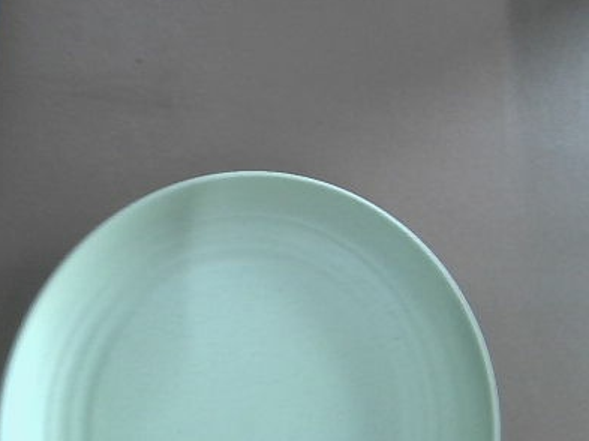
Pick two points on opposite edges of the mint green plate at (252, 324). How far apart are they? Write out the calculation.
True size ≈ 23.0 cm
Opposite edges: (0, 398), (494, 379)
Size in pixels = sqrt((494 - 0)^2 + (398 - 379)^2) = 494 px
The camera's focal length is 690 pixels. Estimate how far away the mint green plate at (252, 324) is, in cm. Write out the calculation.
Distance from the camera = focal length * true size / size in pixels = 690 * 23.0 / 494 = 32.1 cm
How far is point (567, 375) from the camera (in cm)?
37.3
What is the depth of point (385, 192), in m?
0.367
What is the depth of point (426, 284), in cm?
33.7
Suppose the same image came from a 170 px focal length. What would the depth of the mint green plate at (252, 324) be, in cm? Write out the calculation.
Distance from the camera = focal length * true size / size in pixels = 170 * 23.0 / 494 = 7.9 cm
